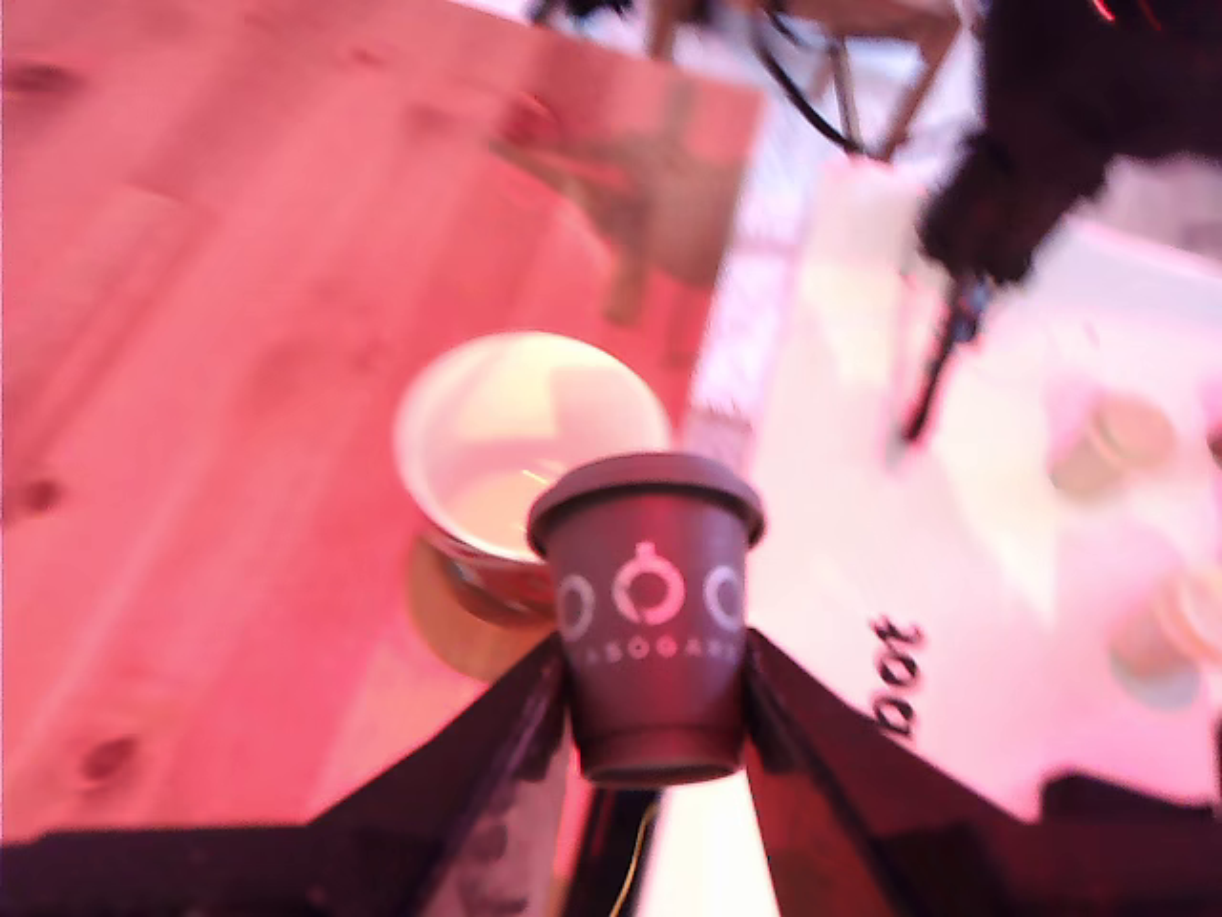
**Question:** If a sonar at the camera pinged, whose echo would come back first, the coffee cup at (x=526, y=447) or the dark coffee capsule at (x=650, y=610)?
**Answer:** The dark coffee capsule.

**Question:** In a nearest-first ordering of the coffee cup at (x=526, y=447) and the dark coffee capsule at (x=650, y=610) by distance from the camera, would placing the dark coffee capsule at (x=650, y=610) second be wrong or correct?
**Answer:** Wrong.

